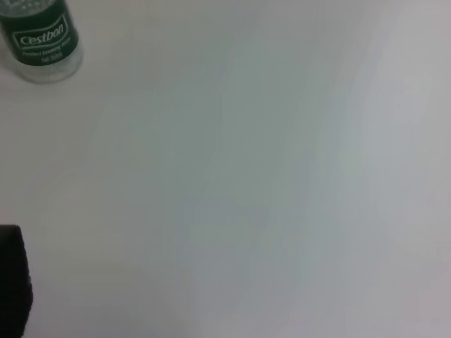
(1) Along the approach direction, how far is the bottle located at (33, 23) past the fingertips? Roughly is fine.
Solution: around 26 centimeters
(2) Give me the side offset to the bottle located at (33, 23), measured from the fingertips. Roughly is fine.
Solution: left 14 centimeters
